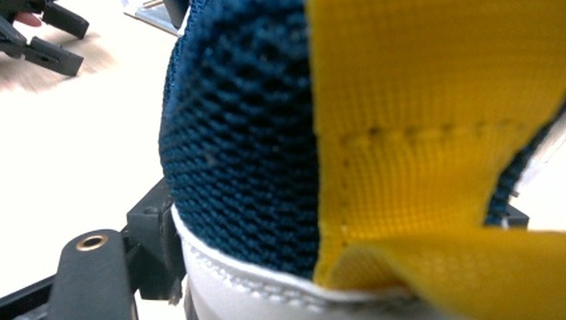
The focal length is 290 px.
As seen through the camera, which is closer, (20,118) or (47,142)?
(47,142)

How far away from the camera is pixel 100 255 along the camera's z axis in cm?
7.0

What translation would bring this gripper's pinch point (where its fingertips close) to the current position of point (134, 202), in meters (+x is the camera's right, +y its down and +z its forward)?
(-0.104, 0.021, 0.074)

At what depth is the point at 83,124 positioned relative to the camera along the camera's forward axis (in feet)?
0.794

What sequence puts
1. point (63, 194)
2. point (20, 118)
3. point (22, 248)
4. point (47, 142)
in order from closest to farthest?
point (22, 248) → point (63, 194) → point (47, 142) → point (20, 118)

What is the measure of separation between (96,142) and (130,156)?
0.037 meters

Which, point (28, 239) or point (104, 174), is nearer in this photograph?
point (28, 239)

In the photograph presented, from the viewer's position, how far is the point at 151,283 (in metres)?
0.081

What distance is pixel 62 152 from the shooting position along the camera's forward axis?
0.720ft

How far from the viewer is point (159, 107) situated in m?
0.255

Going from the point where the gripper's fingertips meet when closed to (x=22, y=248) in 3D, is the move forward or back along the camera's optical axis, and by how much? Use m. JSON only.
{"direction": "forward", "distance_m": 0.054}

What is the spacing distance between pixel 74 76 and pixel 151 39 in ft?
0.321

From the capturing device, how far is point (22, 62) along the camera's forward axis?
1.048 ft

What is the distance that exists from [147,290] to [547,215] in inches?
8.54

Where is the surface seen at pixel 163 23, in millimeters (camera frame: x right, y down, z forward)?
(-147, -169, 357)

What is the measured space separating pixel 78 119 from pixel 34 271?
138 millimetres

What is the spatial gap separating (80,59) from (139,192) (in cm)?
18.3

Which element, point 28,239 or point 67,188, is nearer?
point 28,239

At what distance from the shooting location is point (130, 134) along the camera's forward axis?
232mm

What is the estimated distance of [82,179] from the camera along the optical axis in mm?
201

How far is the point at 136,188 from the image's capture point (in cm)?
19.4

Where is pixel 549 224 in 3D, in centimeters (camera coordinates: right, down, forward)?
(15.6, 3.8, 16.9)

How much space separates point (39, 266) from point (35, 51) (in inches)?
8.07

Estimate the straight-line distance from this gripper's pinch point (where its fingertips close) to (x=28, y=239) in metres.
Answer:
0.174

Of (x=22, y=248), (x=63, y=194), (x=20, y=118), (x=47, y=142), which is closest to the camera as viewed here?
(x=22, y=248)

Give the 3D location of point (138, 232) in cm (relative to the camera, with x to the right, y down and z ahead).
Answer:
(-3.9, 2.0, 7.8)

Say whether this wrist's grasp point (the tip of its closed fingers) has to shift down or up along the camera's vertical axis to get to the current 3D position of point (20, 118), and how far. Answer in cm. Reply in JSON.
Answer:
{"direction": "up", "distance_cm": 4.3}
